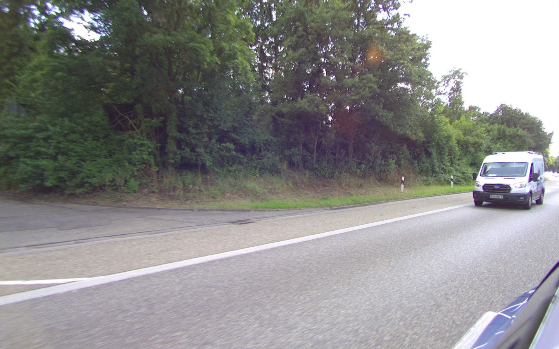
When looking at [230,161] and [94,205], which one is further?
[230,161]

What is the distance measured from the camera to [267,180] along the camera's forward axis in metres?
14.2

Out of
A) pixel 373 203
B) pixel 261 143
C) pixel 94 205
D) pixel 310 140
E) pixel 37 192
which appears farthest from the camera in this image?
pixel 310 140

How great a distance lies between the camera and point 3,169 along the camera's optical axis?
966 centimetres

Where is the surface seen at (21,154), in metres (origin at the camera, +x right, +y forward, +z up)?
(-8.07, 9.18, 0.52)

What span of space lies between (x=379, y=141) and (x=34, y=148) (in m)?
20.6

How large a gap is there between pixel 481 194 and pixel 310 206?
7.98 m

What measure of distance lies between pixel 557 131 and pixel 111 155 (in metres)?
98.1

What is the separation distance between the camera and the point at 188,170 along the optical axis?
12292 millimetres

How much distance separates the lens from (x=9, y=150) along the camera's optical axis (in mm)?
9427

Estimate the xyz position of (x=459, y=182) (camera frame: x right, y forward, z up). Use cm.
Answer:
(1848, 2901, -107)

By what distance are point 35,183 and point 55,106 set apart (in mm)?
2482

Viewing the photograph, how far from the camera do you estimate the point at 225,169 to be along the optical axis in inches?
536

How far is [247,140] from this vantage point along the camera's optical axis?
13.6 meters

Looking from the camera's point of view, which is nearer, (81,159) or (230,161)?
(81,159)

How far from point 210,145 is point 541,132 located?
84031 millimetres

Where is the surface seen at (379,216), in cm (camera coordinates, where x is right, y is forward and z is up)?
(354, 982, -148)

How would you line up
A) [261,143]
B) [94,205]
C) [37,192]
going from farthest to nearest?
[261,143], [37,192], [94,205]

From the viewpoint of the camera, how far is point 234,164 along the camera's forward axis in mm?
13749

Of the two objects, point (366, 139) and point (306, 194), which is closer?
point (306, 194)

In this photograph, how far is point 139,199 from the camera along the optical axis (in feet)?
32.2

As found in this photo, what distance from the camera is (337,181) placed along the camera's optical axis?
55.8 ft

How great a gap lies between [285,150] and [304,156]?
1771 mm
